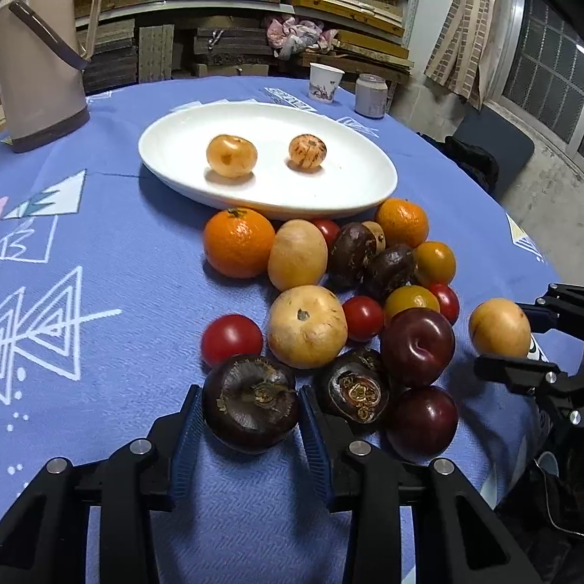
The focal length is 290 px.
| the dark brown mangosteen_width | 38 millimetres |
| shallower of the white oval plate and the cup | The white oval plate |
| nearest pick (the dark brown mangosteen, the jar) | The dark brown mangosteen |
